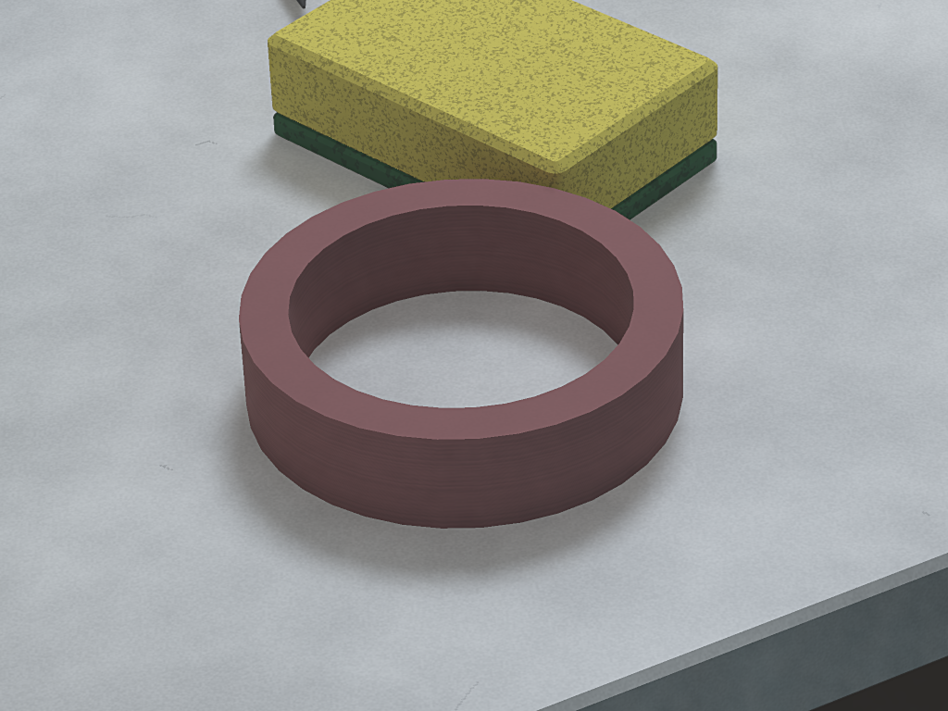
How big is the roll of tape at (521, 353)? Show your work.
Real size ≈ 9.6 cm
Endpoints: (242, 353), (682, 353)
Apparent size = 682 - 242 = 440 px
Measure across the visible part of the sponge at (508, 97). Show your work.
Real size ≈ 11.0 cm
Endpoints: (270, 65), (716, 125)
Apparent size = √((716 - 270)² + (125 - 65)²) = 450 px
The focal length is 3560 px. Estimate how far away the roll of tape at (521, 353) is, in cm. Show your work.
Distance = focal length × real size / apparent size = 3560 × 9.6 / 440 = 77.7 cm
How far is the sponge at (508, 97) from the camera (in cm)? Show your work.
Distance = focal length × real size / apparent size = 3560 × 11.0 / 450 = 87.0 cm
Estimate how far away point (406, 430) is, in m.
0.75
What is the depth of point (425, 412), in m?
0.75
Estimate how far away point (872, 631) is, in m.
0.74
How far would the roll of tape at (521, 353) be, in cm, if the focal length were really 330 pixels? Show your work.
Distance = focal length × real size / apparent size = 330 × 9.6 / 440 = 7.2 cm
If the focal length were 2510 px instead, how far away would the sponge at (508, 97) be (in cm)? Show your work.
Distance = focal length × real size / apparent size = 2510 × 11.0 / 450 = 61.4 cm
